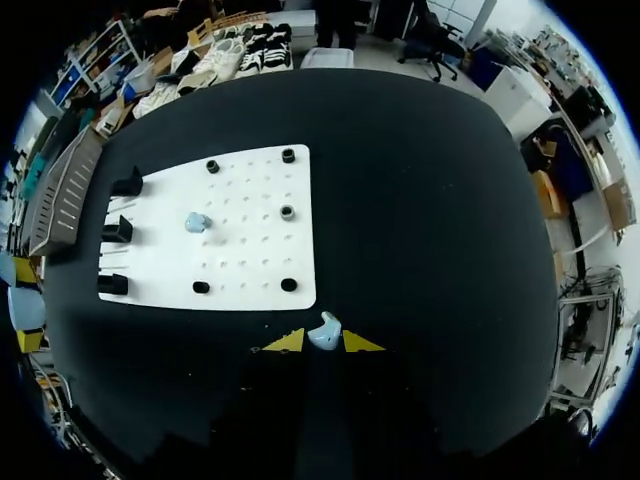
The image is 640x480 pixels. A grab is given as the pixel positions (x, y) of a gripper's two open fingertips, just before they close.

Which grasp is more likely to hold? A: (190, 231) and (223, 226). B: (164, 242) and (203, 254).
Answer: A

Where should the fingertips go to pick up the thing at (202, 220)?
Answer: [[190, 255], [223, 202]]

